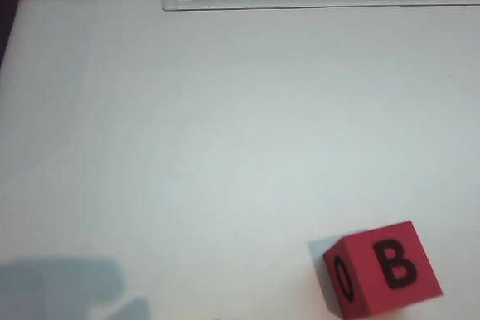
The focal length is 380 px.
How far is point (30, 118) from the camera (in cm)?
30.9
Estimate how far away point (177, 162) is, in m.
0.309
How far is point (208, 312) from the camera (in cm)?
26.4
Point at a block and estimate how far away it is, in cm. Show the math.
Position in the image: (380, 272)
Edge pixels: (333, 283), (425, 256)
Apparent size = √((425 - 333)² + (283 - 256)²) = 96 px
True size ≈ 6.6 cm
Distance = focal length · true size / apparent size = 380 · 6.6 / 96 = 26.1 cm
